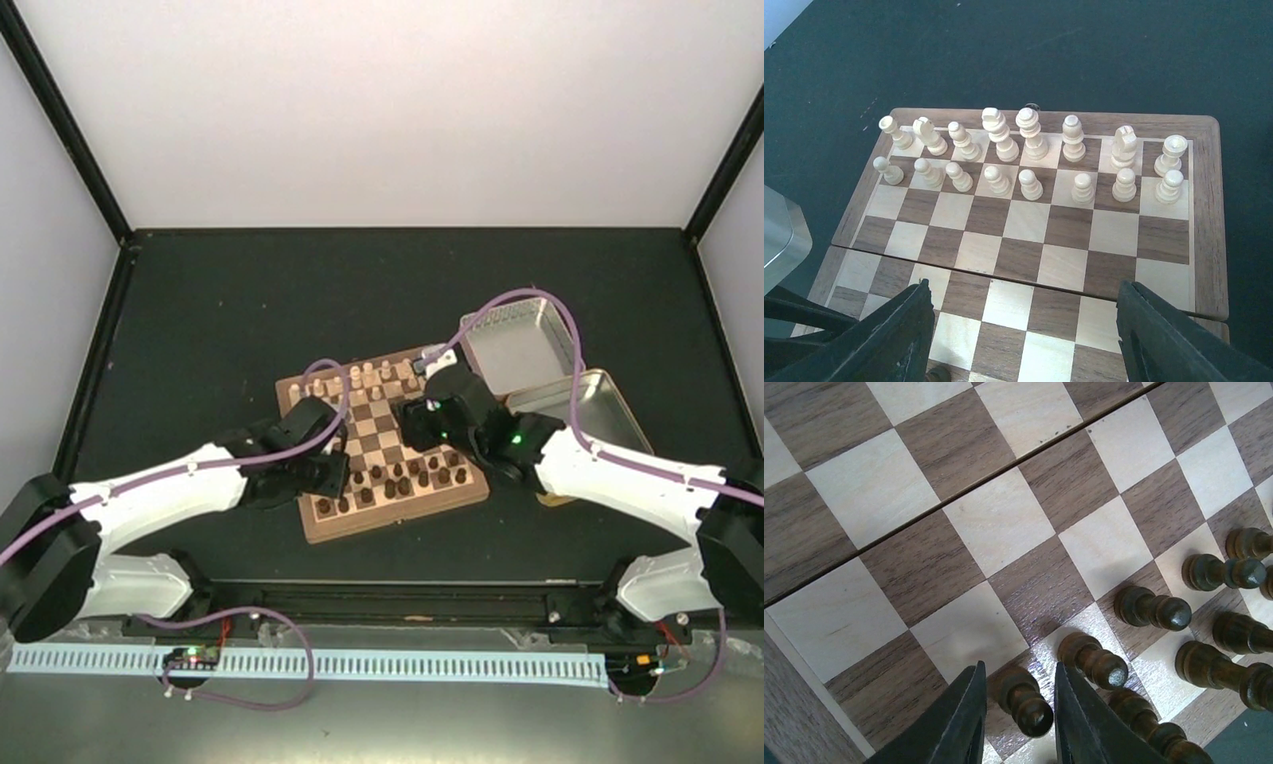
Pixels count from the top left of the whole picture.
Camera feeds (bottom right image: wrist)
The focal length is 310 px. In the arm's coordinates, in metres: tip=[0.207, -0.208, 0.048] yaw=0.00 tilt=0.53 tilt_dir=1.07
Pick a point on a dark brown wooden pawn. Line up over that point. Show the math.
Dark brown wooden pawn: pixel (1022, 701)
Spot straight below the gripper: (1014, 674)
Offset right in the image: about 0.000 m
Offset up in the image: about -0.005 m
Image right, in the arm's axes = (cos(yaw), sin(yaw)) = (cos(0.00), sin(0.00)) = (1.000, 0.000)
Image up, in the arm's axes = (-sin(yaw), cos(yaw)) = (0.000, 1.000)
Move = offset right * image right + offset up * image up = 0.000 * (1.000, 0.000) + (-0.005) * (0.000, 1.000) = (0.000, -0.005) m
Goal = tip + move = (0.207, -0.208) + (0.000, -0.005) = (0.207, -0.213) m
Distance to move = sqrt(0.000^2 + (-0.005)^2) = 0.005 m
Already lined up (within 0.02 m)? 0.005 < 0.02, so yes
